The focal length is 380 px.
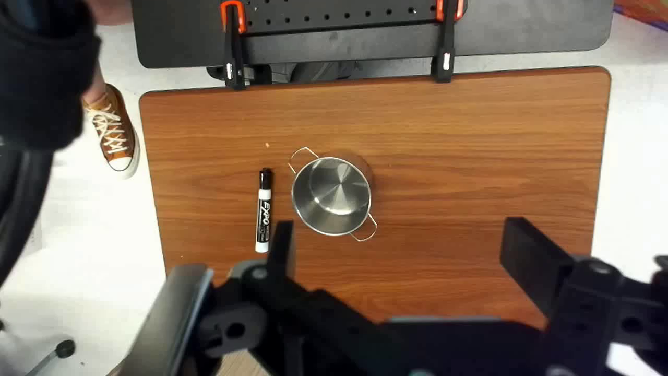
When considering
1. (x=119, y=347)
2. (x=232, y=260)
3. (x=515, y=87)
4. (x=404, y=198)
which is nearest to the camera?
(x=515, y=87)

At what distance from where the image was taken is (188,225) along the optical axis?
0.578 meters

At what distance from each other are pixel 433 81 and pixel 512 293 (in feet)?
0.973

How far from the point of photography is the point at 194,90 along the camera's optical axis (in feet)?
1.739

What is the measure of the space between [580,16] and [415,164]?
244mm

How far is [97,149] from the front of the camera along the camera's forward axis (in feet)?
4.711

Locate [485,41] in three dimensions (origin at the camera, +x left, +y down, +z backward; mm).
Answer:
(-179, -175, -454)

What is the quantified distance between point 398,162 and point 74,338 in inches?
74.48

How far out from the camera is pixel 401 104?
1.547ft

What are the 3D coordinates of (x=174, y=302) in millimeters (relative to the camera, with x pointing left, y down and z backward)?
(40, 28, -96)

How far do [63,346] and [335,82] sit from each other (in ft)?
6.342

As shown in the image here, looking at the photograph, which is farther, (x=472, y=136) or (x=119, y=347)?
(x=119, y=347)

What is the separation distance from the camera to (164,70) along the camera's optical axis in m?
1.305

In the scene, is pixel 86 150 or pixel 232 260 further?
pixel 86 150

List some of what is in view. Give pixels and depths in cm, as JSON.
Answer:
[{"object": "marker", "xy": [264, 216], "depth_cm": 52.2}]

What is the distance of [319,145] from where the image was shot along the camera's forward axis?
1.658ft

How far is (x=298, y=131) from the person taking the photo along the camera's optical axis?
1.660ft

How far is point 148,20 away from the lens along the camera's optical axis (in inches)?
20.48
